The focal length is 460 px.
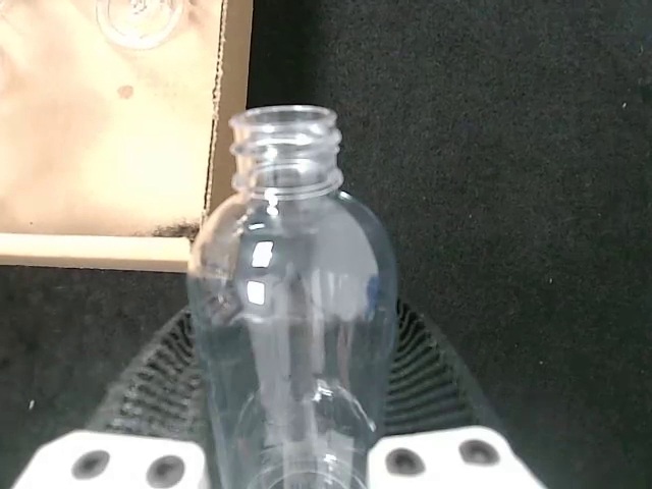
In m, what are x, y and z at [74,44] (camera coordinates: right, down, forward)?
(-0.104, -0.082, 0.196)

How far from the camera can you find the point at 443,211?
7.14 inches

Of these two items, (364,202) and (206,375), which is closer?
(206,375)

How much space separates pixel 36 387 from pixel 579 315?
209mm

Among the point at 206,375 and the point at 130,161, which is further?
the point at 130,161

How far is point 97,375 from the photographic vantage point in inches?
7.07

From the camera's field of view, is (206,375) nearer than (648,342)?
Yes

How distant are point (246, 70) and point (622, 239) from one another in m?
0.156

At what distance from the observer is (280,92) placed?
0.193 m

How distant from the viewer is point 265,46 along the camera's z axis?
0.197 meters

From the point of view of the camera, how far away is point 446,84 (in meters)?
0.189

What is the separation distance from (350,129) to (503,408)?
12.1 centimetres

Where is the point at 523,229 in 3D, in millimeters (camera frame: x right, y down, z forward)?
(78, -3, 179)

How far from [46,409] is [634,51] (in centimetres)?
27.2

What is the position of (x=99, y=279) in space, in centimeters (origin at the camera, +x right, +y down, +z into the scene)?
(-8.8, 1.6, 18.5)

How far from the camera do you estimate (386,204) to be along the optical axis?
0.600ft

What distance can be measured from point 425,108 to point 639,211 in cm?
9.0

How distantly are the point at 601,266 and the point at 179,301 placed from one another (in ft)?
0.530

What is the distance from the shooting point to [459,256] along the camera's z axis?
17.8 cm

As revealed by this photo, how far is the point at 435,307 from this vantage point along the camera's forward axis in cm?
17.6

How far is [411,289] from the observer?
17.7cm
